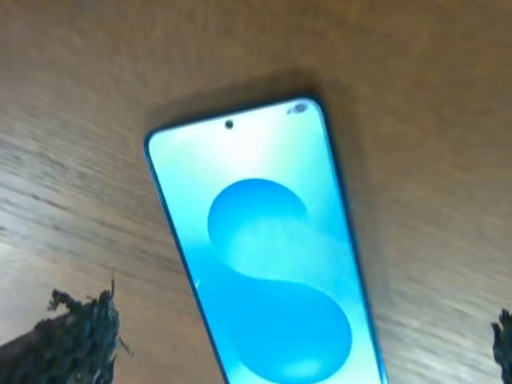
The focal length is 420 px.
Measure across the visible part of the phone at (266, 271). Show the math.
Actual size ≈ 7.7 cm
Edges: (193, 289), (355, 250)
Apparent size = √((355 - 193)² + (289 - 250)²) = 167 px
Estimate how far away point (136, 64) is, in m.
0.172
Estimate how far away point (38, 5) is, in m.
0.168
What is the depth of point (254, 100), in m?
0.173
